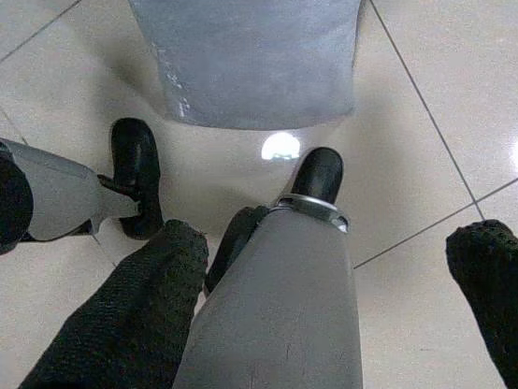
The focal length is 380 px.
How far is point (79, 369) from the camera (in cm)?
5.6
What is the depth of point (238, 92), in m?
0.431
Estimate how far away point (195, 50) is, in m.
0.379
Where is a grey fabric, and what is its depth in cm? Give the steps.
Position in the image: (258, 60)
Edge pixels: (158, 60), (352, 60)
Apparent span = 352 − 158 = 194 px
Physical span ≈ 21.6 cm
Distance from the camera = focal length × physical span ÷ apparent span = 380 × 21.6 ÷ 194 = 42.3 cm
